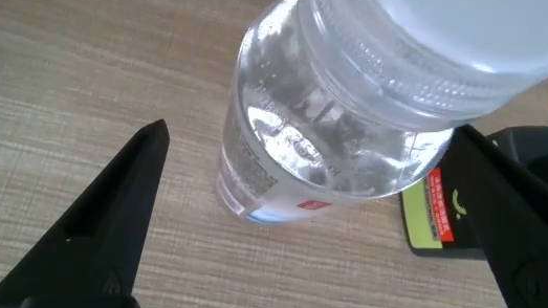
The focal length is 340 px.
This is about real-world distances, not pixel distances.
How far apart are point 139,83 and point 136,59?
0.060 ft

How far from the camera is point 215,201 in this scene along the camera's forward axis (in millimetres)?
220

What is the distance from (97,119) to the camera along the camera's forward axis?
8.56 inches

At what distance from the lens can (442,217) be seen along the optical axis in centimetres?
19.9

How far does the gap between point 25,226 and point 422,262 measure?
0.824 ft

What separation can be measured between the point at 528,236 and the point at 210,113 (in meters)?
0.19

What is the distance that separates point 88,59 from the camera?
0.742 feet

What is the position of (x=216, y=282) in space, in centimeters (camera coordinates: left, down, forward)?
(3.5, 7.8, 20.8)

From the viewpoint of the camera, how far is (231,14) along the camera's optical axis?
26.0 cm

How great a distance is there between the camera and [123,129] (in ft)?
0.72

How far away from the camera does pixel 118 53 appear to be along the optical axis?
232mm

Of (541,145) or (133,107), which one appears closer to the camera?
(541,145)

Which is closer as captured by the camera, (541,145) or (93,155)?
(541,145)

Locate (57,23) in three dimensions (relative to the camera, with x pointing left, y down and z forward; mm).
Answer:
(147, -89, 228)

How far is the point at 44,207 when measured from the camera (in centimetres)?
19.9

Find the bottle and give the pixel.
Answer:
(358, 116)

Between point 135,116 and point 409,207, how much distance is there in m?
0.19

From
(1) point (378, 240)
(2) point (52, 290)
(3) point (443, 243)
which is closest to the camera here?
(2) point (52, 290)
